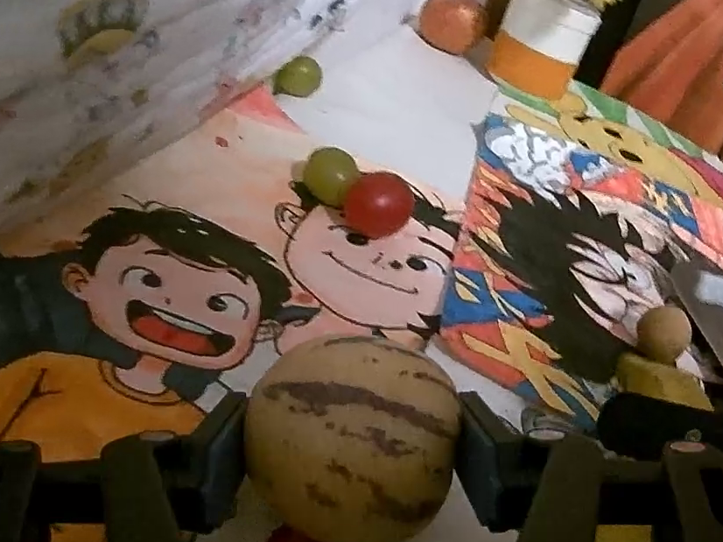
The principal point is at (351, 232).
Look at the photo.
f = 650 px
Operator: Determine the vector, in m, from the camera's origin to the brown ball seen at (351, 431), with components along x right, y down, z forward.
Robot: 0.000, 0.034, 0.119
